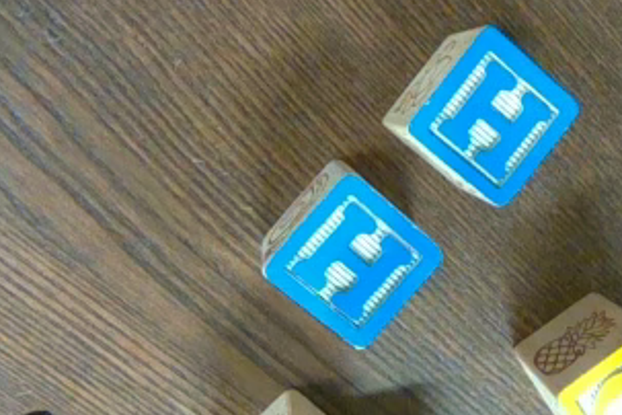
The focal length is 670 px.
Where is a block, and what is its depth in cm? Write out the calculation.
Pixel: (481, 116)
Edges: (437, 170), (528, 58)
Span in pixels = sqrt((528 - 437)**2 + (170 - 58)**2) = 144 px
Physical span ~ 3.2 cm
Distance = focal length * physical span / span in pixels = 670 * 3.2 / 144 = 14.9 cm
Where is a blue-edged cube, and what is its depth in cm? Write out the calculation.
Pixel: (350, 257)
Edges: (303, 307), (391, 204)
Span in pixels = sqrt((391 - 303)**2 + (307 - 204)**2) = 135 px
Physical span ~ 3.0 cm
Distance = focal length * physical span / span in pixels = 670 * 3.0 / 135 = 14.9 cm
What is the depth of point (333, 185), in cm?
14.6
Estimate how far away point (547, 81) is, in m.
0.15
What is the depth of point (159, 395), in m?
0.18
